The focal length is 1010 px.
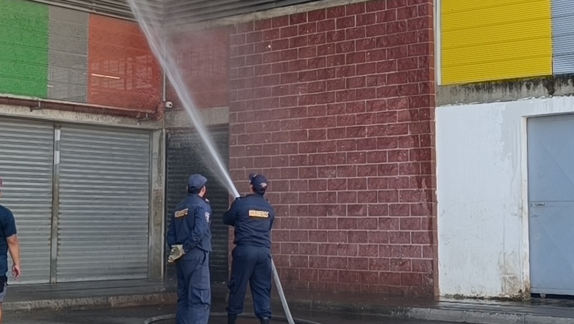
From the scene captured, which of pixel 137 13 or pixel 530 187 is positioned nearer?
pixel 530 187

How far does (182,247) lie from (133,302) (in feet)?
18.0

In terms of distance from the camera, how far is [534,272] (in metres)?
14.4

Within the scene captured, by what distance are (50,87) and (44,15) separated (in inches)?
48.9

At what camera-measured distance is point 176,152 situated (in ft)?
62.6

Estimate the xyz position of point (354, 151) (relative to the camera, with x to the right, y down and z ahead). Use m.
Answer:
(1.06, -0.16, 16.00)

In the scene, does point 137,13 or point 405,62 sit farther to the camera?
point 137,13

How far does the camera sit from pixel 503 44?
48.4 feet

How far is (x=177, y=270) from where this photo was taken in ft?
33.9

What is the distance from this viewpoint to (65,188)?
58.0 ft

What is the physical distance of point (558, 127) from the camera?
14298mm

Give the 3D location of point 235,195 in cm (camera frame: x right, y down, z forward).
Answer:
(-88, 56, 1714)

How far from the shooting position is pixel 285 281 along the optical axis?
16.7 m

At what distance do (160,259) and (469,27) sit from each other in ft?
24.6

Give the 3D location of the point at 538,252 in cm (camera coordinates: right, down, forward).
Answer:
(349, 124, 1443)

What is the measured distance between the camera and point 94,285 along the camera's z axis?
16.9 m

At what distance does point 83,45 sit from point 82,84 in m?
0.71

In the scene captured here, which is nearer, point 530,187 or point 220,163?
point 530,187

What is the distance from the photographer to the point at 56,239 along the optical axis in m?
17.5

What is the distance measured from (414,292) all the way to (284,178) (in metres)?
2.99

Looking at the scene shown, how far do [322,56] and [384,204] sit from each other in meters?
2.68
